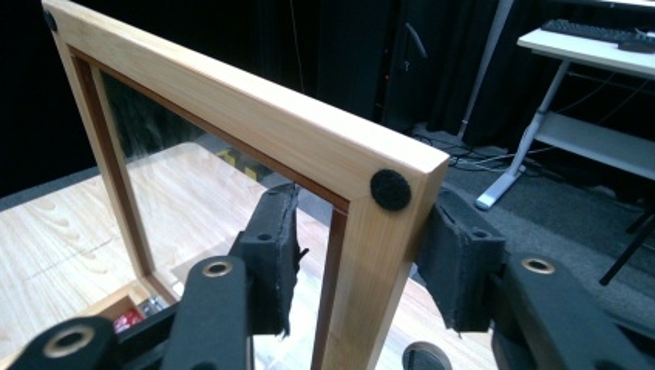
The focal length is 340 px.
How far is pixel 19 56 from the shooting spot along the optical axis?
3.117 ft

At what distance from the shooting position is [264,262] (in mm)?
71

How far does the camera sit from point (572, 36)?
1.218m

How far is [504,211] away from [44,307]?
1636mm

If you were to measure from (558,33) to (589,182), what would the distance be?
0.874m

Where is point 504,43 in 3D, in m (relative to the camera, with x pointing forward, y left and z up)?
(1.672, -0.889, 0.709)

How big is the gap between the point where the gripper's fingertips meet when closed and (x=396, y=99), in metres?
1.643

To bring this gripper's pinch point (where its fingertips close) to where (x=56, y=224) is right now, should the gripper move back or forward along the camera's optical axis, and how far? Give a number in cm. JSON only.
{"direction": "forward", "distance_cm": 34.1}

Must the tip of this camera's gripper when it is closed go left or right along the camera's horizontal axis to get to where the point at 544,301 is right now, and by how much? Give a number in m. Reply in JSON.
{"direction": "right", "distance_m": 0.028}

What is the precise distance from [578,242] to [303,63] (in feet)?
4.713

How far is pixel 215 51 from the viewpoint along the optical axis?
4.456 ft

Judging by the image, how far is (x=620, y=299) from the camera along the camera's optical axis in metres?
1.198

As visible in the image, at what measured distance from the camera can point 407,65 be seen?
1.486 meters

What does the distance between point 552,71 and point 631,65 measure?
0.696 metres

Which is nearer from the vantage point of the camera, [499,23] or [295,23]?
[295,23]

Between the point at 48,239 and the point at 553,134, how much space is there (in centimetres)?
184.8

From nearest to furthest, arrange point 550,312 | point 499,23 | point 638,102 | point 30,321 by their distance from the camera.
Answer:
point 550,312
point 30,321
point 638,102
point 499,23

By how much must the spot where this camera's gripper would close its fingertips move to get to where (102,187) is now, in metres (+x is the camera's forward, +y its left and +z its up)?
(0.407, 0.358, 0.003)

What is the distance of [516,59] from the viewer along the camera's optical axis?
1.706m

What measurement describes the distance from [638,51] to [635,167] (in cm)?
55.6

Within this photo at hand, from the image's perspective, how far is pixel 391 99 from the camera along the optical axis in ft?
5.300

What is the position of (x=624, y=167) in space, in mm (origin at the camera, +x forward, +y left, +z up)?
(1422, -1271, 76)

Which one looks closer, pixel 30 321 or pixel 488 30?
pixel 30 321

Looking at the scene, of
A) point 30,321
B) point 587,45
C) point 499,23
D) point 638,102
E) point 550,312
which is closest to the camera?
point 550,312

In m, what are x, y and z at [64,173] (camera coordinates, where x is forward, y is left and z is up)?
(1.185, 0.935, 0.041)

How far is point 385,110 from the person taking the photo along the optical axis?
1628 millimetres

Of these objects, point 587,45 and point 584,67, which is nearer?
point 587,45
